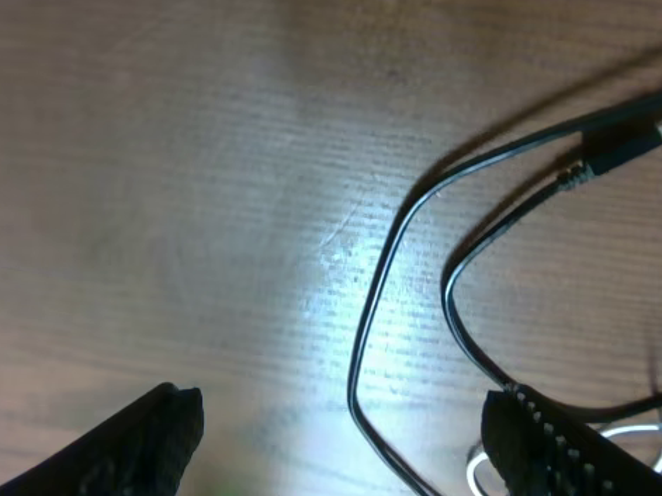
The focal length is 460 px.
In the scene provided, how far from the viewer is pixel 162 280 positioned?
0.623 ft

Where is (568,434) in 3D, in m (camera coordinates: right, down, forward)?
(0.038, 0.030, 0.071)

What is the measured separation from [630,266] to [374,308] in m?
0.101

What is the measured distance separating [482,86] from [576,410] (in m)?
0.164

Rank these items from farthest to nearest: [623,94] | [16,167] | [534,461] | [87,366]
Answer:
[87,366], [16,167], [623,94], [534,461]

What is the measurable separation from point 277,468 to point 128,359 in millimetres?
102

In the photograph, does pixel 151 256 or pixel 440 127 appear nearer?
pixel 440 127

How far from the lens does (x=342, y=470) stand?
0.813 ft

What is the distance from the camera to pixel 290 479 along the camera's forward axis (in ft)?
0.836

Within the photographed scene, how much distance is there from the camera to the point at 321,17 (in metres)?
0.137

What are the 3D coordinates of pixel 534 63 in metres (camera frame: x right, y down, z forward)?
(0.063, -0.057, 0.139)

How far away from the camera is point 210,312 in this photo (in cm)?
19.7

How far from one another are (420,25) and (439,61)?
0.012m

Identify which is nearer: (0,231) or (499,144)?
(499,144)

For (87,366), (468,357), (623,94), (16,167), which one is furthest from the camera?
(87,366)

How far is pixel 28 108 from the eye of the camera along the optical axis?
0.514ft

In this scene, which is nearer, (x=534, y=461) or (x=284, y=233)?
(x=534, y=461)

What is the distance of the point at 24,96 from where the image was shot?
15.5cm

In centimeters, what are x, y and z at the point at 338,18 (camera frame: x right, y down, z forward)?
(0.2, -6.9, 13.7)

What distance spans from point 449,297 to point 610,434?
4.92 inches

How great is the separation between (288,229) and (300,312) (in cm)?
4.0

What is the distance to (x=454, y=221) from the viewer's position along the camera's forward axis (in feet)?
0.551

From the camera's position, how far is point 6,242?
0.606 ft
